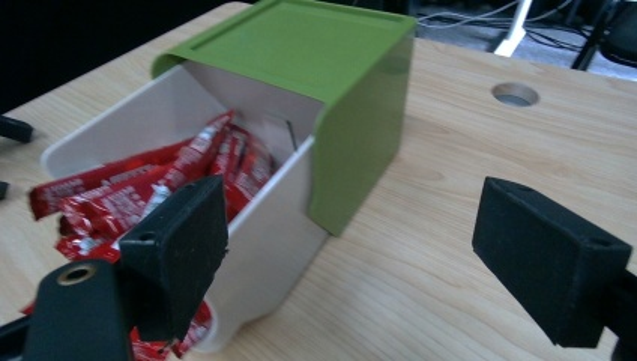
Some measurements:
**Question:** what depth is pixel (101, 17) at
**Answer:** About 77.7 cm.

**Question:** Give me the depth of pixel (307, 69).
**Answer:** About 20.0 cm.

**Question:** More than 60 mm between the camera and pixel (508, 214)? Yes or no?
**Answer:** Yes.

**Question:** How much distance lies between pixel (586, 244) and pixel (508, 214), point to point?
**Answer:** About 2.1 cm.

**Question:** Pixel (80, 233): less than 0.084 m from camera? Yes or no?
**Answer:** No.

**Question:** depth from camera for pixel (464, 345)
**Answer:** About 20.5 cm.

